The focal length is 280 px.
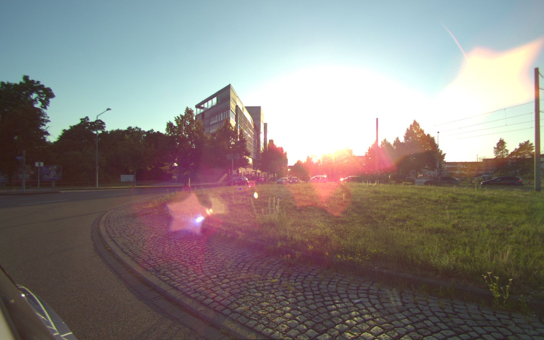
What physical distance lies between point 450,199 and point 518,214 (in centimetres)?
366

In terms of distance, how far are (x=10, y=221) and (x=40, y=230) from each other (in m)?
3.02

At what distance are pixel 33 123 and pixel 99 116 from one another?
35.6 feet

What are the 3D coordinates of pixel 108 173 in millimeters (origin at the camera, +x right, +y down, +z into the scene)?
(-36909, 1086, 65318)

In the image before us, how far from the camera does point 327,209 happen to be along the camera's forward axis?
9.28m

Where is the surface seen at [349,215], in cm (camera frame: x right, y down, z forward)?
(234, 129, 809)

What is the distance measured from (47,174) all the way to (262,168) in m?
48.3

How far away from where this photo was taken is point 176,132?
1948 inches

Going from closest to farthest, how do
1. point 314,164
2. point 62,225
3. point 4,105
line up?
point 62,225, point 4,105, point 314,164

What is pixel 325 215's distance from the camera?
8227mm

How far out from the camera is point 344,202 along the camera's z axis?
10744mm

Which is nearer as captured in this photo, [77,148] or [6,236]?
[6,236]

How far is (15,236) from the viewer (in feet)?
22.8

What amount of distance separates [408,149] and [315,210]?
66.3 meters

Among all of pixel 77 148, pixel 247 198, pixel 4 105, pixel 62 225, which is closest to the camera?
pixel 62 225

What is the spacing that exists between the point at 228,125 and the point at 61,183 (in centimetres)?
3056

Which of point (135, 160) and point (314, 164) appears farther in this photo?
point (314, 164)

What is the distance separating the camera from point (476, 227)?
19.7 ft

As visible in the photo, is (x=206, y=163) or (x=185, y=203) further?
(x=206, y=163)

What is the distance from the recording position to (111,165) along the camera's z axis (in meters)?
70.4

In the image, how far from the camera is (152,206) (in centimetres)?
1179

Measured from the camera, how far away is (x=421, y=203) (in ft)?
34.5

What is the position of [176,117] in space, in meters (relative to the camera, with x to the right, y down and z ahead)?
(-15.76, -8.67, 49.00)
